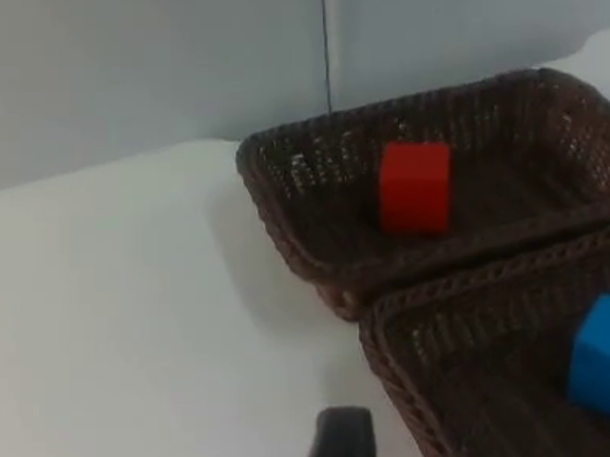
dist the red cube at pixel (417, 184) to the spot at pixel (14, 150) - 35 centimeters.
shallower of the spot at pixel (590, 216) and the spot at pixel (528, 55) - The spot at pixel (590, 216).
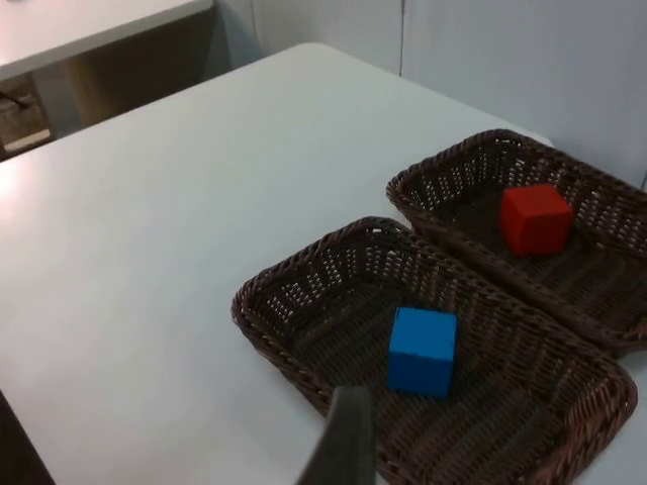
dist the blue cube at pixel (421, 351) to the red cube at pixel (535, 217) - 20 centimeters.
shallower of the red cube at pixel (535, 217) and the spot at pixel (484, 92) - The red cube at pixel (535, 217).
